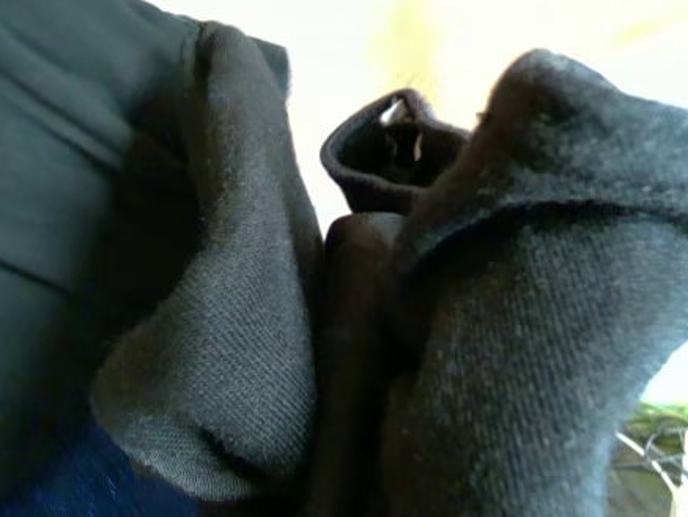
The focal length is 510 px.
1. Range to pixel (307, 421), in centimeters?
7.2 cm
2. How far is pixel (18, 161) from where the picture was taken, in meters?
0.161 m
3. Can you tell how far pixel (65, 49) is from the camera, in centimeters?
17.6 cm
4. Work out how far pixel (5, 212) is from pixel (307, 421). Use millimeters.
131 mm
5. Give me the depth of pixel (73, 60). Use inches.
7.0 in
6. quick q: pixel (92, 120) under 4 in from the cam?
no
